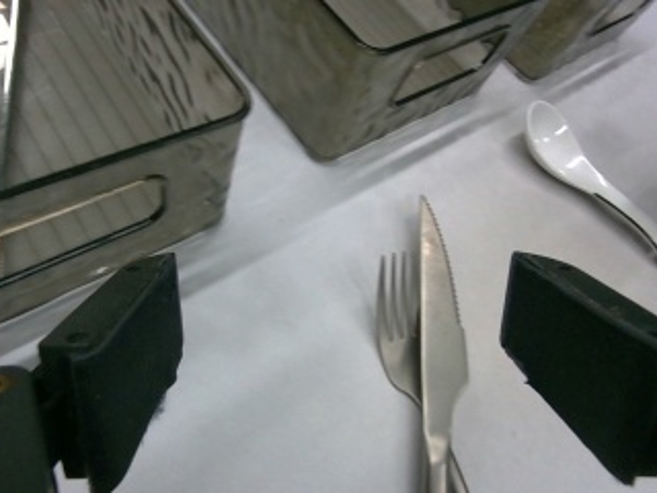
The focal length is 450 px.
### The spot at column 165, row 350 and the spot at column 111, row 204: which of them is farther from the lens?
spot at column 111, row 204

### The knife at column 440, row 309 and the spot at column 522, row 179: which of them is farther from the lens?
spot at column 522, row 179

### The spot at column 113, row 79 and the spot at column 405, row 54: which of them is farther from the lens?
spot at column 113, row 79

